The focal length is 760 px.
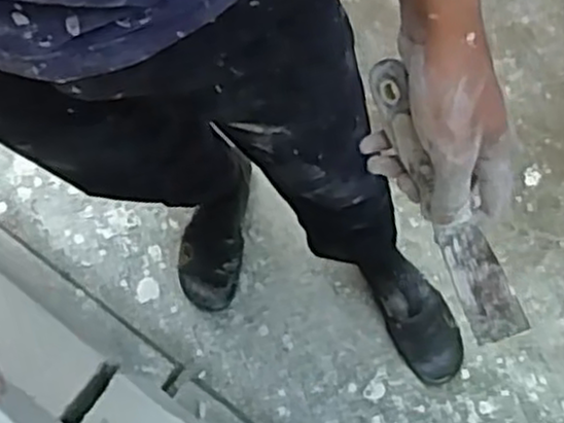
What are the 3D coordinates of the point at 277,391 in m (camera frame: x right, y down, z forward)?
(-0.008, 0.308, 1.315)

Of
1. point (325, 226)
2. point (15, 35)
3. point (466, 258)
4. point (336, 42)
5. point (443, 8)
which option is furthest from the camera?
point (325, 226)

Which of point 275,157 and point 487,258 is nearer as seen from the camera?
point 487,258

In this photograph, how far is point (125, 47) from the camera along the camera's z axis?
0.49 meters

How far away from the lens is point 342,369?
132.8 cm

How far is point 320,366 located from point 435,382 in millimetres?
197

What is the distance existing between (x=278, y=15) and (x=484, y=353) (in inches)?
36.99

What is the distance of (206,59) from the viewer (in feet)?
1.77

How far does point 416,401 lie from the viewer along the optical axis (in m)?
1.31

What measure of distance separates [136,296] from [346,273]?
1.237 ft

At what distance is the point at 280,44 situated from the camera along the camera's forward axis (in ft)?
1.93

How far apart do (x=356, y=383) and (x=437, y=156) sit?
93.8cm

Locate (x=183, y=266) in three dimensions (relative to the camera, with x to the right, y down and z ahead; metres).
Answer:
(-0.174, 0.096, 1.350)

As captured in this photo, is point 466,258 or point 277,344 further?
point 277,344

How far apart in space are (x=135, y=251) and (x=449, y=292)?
1.845ft

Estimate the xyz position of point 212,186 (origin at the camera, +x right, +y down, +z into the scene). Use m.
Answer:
(-0.118, -0.042, 1.296)

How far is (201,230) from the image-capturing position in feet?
4.40

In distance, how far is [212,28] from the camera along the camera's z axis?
1.712 feet

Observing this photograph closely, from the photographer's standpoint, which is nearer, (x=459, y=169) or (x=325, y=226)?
(x=459, y=169)

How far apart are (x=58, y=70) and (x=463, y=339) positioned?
3.370 ft

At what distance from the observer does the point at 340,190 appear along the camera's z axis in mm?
838

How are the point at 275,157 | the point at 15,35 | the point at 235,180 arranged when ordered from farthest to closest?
the point at 235,180 > the point at 275,157 > the point at 15,35

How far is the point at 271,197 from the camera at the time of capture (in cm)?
141.7
